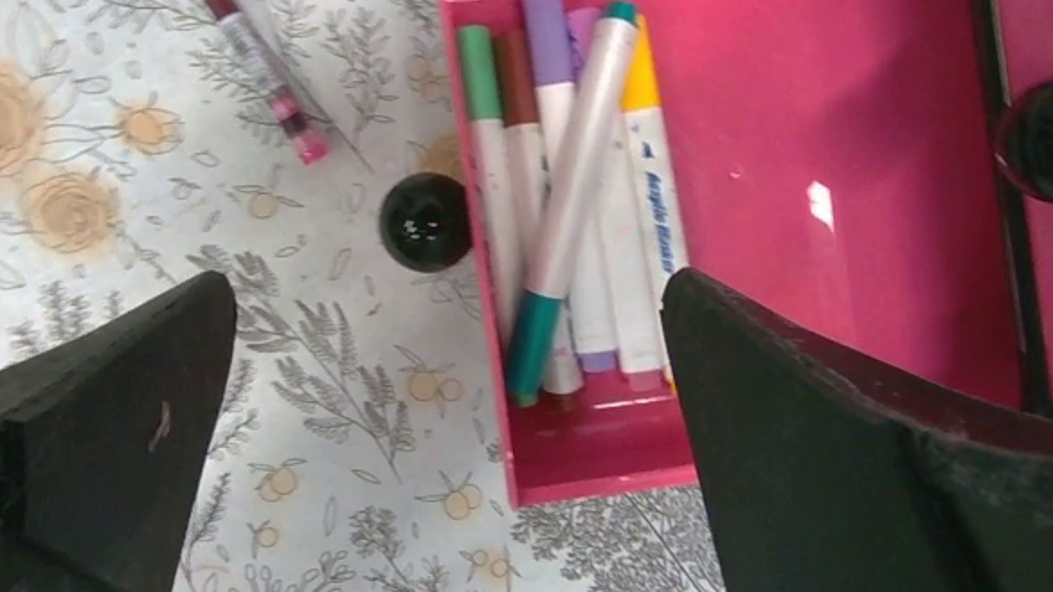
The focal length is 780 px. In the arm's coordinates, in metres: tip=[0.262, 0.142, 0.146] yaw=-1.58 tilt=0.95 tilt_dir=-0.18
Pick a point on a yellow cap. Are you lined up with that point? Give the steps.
Yellow cap: at (643, 96)
Spot straight below the gripper: (363, 261)
Gap right in the picture ≈ 0.080 m
Gap up in the picture ≈ 0.053 m
Picture right, in the arm's axes = (cos(yaw), sin(yaw)) = (cos(-1.58), sin(-1.58)) = (-0.009, -1.000)
Picture up, in the arm's axes = (-sin(yaw), cos(yaw)) = (1.000, -0.009)
Move = gap right × picture right + gap up × picture up = 0.080 × (-0.009, -1.000) + 0.053 × (1.000, -0.009) = (0.052, -0.080) m
Target = tip + move = (0.262, 0.142) + (0.052, -0.080) = (0.314, 0.062) m
Length of the move = √(0.052² + (-0.080)²) = 0.095 m
Lined up (within 0.02 m)? 0.095 ≥ 0.02, so no
